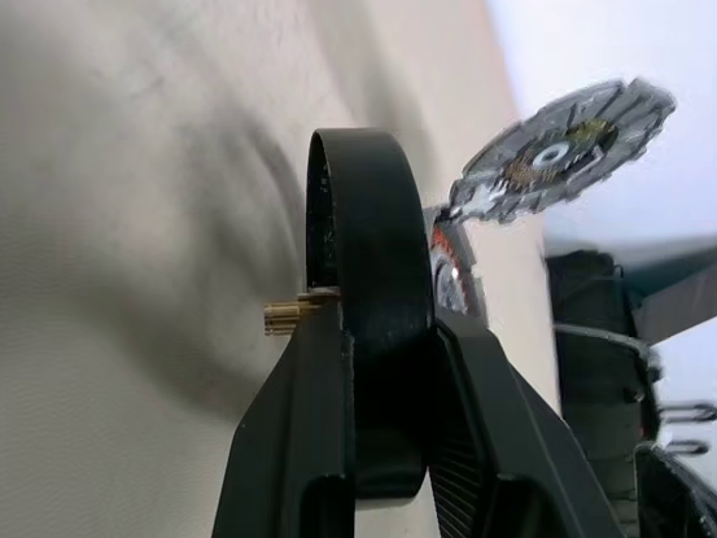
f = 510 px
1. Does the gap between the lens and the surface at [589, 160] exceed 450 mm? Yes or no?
No
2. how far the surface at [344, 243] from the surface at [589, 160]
173 mm
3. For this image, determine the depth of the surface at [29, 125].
88 mm
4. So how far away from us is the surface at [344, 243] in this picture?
88 mm
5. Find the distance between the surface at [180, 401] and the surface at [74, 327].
29 mm
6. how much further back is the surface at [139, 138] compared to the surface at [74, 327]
20 mm
